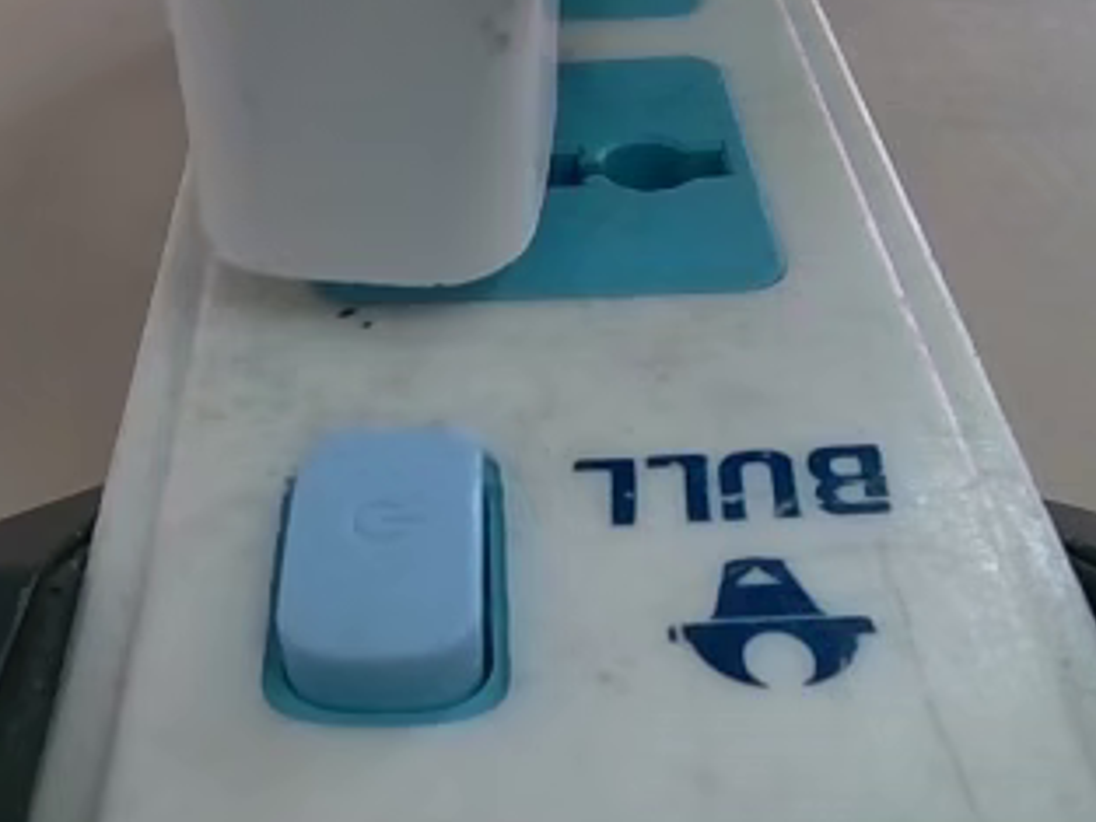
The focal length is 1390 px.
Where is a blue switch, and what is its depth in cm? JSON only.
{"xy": [383, 638], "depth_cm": 6.9}
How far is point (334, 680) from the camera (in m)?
0.069
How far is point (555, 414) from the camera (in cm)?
8.6
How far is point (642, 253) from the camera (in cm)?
9.8
